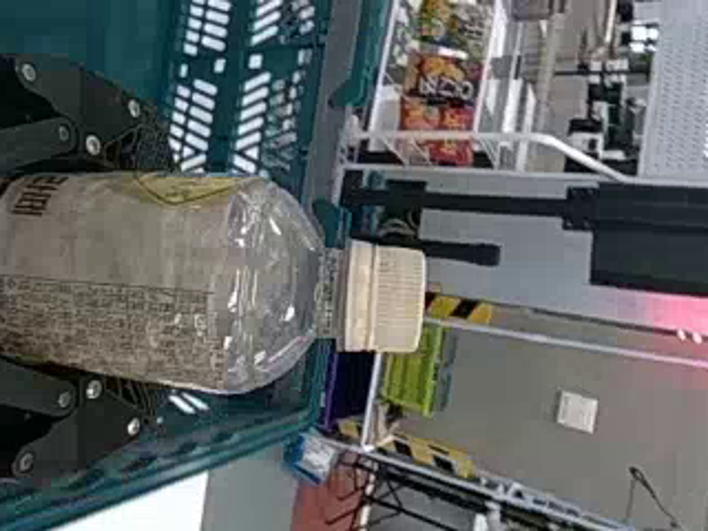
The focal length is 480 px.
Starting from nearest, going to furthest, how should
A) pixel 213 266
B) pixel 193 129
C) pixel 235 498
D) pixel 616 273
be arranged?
pixel 213 266 → pixel 193 129 → pixel 616 273 → pixel 235 498

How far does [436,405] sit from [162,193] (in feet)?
6.100

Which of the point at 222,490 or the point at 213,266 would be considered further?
the point at 222,490

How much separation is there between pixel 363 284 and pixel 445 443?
6.886ft

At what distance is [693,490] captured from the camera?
5.324ft

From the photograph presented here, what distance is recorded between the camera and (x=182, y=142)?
0.467 m

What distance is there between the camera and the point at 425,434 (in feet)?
6.921

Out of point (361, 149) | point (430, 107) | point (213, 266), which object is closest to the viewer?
point (213, 266)

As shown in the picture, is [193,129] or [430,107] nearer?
[193,129]

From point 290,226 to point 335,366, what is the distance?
165.6cm

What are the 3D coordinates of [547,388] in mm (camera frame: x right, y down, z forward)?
(758, 482, 1886)

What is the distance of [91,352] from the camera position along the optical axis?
0.441ft

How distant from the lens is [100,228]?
131mm

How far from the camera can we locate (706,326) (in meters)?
1.715

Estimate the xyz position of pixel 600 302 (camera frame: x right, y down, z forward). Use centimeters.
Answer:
(96.2, 14.3, 187.6)

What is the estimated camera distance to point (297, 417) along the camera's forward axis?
360mm

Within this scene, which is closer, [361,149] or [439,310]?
[361,149]

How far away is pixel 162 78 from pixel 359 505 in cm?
283.0

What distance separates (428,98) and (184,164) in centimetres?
107.1

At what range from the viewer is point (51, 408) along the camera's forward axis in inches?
5.20

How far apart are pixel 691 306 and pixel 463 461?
1.038 m

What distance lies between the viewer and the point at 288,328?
5.51 inches

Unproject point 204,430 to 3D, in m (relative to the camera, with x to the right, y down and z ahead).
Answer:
(-0.095, 0.105, 0.303)
